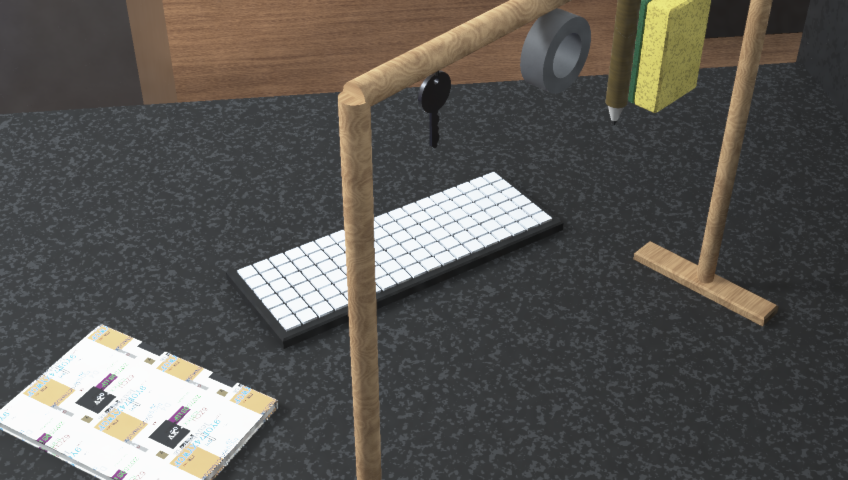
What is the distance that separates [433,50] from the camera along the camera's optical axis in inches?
26.35

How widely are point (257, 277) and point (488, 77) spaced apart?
1.776m

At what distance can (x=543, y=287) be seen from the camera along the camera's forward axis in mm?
1201

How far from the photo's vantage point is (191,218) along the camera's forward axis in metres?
1.296

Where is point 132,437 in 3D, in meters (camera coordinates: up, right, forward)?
(-0.179, -0.264, 1.016)

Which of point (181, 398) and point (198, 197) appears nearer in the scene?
point (181, 398)

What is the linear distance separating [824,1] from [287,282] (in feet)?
2.757

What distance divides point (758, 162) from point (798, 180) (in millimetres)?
55

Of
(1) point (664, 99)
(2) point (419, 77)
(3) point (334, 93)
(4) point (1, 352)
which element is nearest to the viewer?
(2) point (419, 77)

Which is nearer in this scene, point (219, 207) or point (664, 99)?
point (664, 99)

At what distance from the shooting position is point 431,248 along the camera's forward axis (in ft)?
4.024

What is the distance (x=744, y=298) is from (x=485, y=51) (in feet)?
6.235

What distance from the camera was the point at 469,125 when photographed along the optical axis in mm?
1458

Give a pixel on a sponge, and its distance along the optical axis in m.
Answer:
(667, 51), 0.904 m

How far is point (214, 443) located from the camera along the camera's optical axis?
1.011m

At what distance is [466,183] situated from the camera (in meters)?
1.325

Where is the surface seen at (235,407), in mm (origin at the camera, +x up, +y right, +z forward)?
(-156, -176, 1046)

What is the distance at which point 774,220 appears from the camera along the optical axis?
129.8 centimetres
